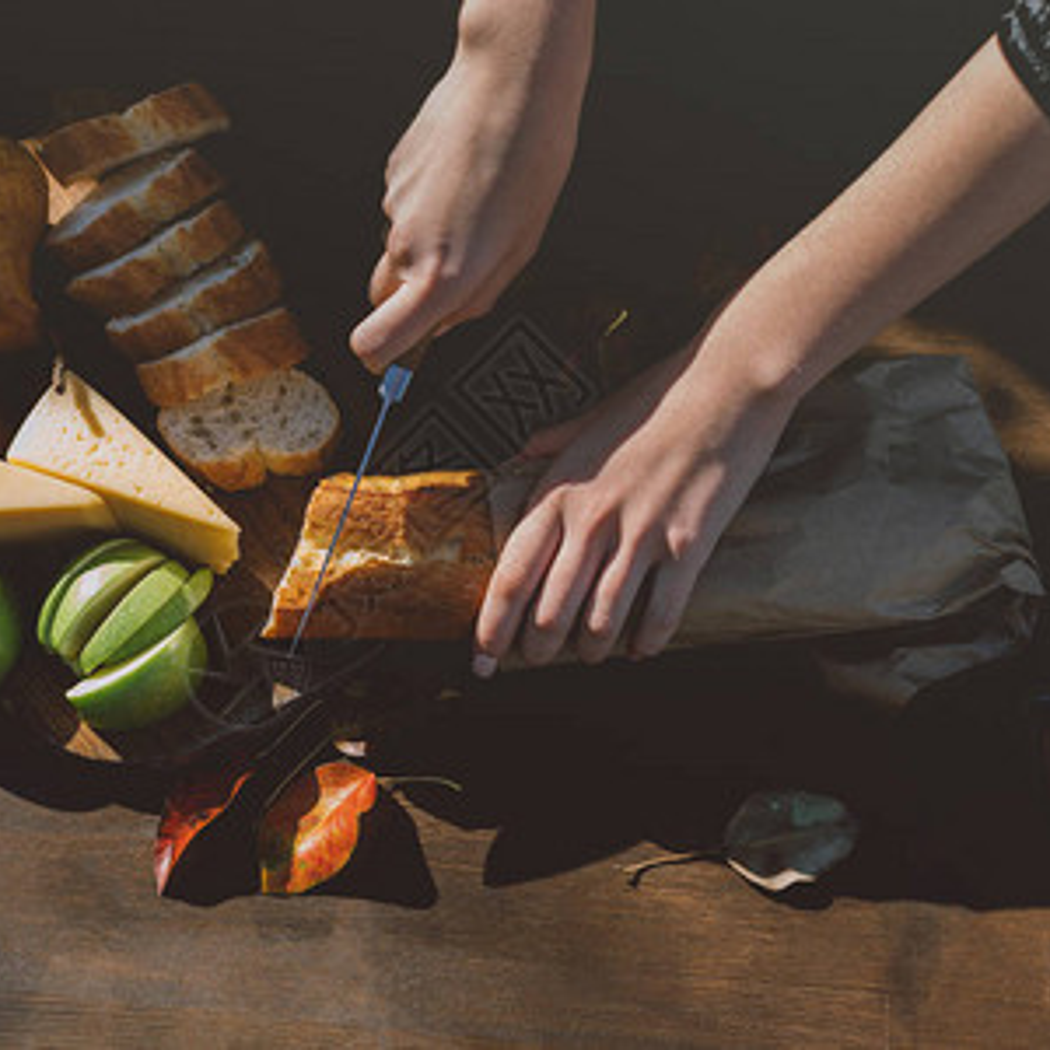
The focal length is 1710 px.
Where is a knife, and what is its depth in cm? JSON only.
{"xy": [386, 404], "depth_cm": 75.4}
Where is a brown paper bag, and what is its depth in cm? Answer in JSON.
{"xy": [869, 533], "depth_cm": 76.0}
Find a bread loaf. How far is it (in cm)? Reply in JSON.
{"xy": [393, 558], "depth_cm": 76.2}
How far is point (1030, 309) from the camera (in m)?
0.850
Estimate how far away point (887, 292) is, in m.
0.688
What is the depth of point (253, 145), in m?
0.874
